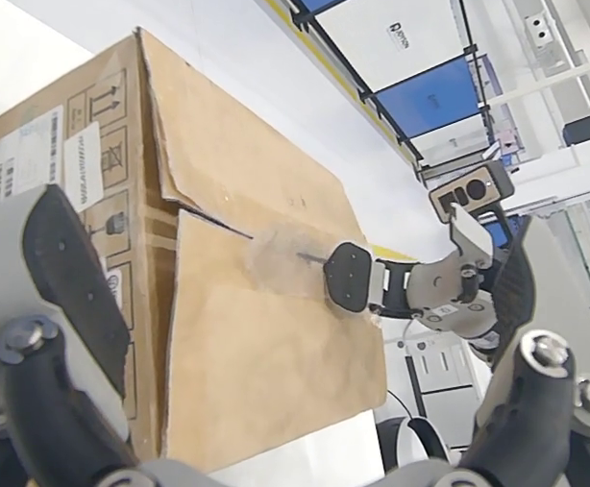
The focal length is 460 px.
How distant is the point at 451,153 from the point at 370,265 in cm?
586.7

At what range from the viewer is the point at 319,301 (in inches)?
14.90

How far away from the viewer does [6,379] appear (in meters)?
0.07

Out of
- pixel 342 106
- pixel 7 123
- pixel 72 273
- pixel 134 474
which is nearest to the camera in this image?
pixel 134 474

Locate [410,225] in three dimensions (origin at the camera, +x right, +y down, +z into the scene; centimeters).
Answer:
(118.7, -18.9, 470.0)

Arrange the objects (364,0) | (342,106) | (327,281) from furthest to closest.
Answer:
(342,106) > (364,0) > (327,281)

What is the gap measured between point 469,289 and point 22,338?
304 millimetres

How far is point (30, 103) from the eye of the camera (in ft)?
0.95

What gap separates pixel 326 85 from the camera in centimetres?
336.5

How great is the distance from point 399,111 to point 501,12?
112.27 inches

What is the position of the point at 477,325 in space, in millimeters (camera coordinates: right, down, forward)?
(138, 62, 353)

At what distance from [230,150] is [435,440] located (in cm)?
220.3

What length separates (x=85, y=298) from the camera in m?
0.10

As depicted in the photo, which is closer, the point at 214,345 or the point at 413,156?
the point at 214,345

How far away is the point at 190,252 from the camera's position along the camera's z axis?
0.24m

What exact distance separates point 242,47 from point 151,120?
2217mm

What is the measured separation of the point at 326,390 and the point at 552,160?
22.437 feet

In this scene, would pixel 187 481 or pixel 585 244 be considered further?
pixel 585 244

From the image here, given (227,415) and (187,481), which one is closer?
(187,481)

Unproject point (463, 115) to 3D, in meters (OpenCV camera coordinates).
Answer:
(1.798, -1.358, 4.773)

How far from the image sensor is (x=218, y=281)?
26.2 centimetres

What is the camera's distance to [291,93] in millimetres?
2699

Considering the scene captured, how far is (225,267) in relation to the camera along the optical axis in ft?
0.88
